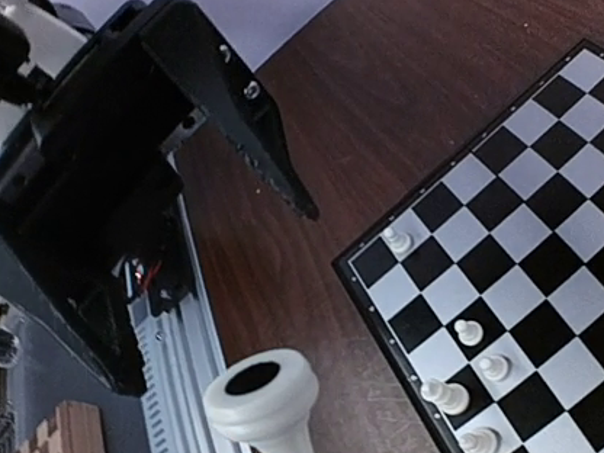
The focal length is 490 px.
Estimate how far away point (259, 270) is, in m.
0.470
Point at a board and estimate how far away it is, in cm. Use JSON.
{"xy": [600, 228], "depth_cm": 27.5}
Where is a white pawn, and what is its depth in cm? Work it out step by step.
Location: (449, 397)
Edges: (422, 384), (467, 406)
Span in the image = sqrt((467 - 422)**2 + (406 - 384)**2) = 50 px
Physical span ~ 3.1 cm
Depth = focal length * physical span / span in the image = 490 * 3.1 / 50 = 30.4 cm
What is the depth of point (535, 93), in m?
0.340
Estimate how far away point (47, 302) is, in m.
0.138
